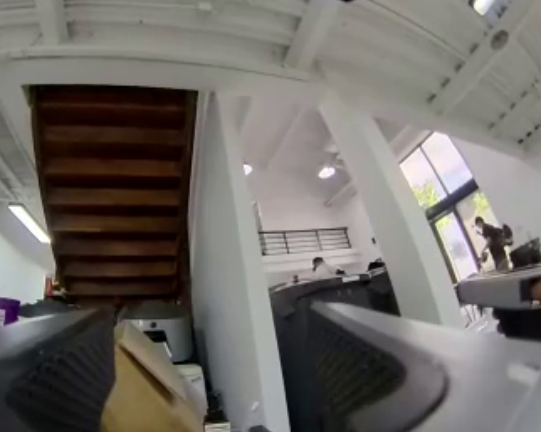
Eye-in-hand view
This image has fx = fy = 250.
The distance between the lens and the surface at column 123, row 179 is 180 centimeters.
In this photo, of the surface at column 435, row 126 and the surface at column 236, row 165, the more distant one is the surface at column 435, row 126.
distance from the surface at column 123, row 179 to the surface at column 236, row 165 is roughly 109 centimeters
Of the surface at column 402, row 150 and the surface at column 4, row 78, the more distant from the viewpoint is the surface at column 402, row 150.
